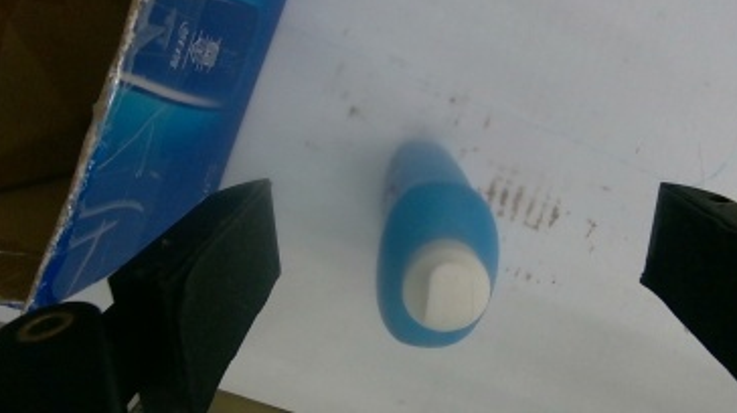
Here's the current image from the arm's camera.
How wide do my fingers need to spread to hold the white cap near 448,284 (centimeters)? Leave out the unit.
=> 3
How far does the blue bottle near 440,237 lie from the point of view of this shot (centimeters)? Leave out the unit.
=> 17
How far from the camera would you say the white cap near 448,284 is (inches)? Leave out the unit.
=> 6
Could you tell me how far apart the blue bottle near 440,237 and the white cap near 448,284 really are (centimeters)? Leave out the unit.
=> 2
